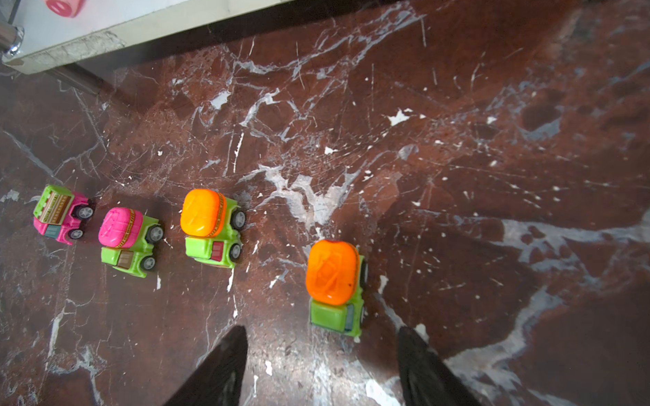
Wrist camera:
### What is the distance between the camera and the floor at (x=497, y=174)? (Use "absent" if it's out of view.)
5.2 inches

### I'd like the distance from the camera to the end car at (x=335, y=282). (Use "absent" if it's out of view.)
4.4 inches

